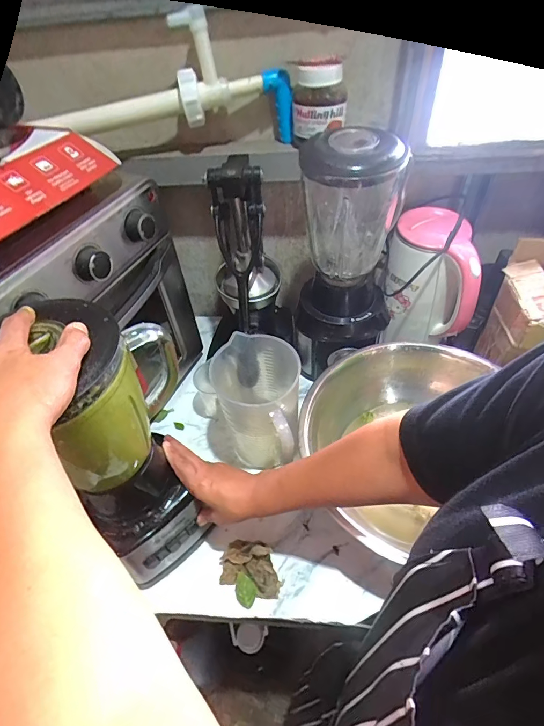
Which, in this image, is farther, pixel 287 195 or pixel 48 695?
pixel 287 195

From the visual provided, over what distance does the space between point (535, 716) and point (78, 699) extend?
0.569 feet

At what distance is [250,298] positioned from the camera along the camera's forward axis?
26.61 inches

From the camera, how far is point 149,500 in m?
0.51

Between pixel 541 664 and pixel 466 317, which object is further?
pixel 466 317

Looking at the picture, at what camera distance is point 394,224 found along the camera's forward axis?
2.112 ft

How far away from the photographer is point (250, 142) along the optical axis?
670 mm

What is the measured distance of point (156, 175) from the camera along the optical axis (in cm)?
65.4

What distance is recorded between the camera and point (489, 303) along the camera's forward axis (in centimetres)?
70.3

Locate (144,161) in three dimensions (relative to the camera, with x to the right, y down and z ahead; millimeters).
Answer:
(-210, -330, 639)

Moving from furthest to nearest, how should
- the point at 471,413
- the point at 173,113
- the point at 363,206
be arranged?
the point at 173,113 > the point at 363,206 > the point at 471,413

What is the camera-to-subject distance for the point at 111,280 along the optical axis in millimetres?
500

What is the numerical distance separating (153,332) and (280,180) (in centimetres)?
42.7

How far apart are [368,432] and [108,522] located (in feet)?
1.11

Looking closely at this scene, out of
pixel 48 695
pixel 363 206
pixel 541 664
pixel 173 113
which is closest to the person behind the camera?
pixel 48 695

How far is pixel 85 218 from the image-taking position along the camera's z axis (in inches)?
18.50

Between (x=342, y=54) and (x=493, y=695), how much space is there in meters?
0.70

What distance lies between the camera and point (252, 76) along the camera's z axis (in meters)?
0.56

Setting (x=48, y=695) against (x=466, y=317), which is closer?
(x=48, y=695)

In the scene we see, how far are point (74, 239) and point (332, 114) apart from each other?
1.316ft

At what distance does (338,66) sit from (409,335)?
1.504ft

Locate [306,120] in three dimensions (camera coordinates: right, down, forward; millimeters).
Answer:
(50, -359, 576)

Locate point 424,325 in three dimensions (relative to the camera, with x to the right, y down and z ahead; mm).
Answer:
(288, -72, 739)
